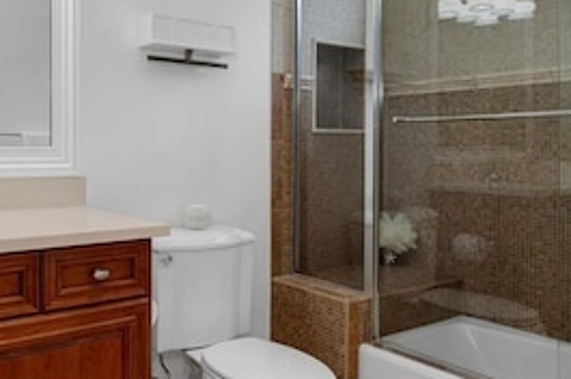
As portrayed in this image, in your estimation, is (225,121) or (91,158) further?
(225,121)

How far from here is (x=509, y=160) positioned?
8.11 feet

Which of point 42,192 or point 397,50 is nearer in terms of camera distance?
point 42,192

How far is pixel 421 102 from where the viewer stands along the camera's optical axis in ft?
8.15

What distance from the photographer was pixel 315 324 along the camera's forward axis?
2.42m

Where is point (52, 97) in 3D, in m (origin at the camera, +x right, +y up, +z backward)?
(-0.78, 0.31, -1.80)

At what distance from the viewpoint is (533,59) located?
2436 millimetres

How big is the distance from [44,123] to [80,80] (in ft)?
0.66

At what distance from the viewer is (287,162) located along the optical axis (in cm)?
263

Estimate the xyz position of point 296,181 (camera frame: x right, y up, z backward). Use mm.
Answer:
(23, 42, -2658)

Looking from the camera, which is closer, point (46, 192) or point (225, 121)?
point (46, 192)

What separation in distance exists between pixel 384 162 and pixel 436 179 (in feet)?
0.70

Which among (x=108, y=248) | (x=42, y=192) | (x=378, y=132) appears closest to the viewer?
(x=108, y=248)

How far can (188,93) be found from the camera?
220cm

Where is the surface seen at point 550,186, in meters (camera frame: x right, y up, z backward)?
(0.95, 0.02, -2.39)

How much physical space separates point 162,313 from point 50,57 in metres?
0.93

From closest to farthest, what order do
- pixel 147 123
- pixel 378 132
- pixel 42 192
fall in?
pixel 42 192 → pixel 147 123 → pixel 378 132

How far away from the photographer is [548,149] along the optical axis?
2.38 metres

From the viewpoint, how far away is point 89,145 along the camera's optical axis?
75.3 inches

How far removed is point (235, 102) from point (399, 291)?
3.28 feet

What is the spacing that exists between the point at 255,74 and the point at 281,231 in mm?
698

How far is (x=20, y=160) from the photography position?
1.74 m

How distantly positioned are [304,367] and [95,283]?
2.51 feet
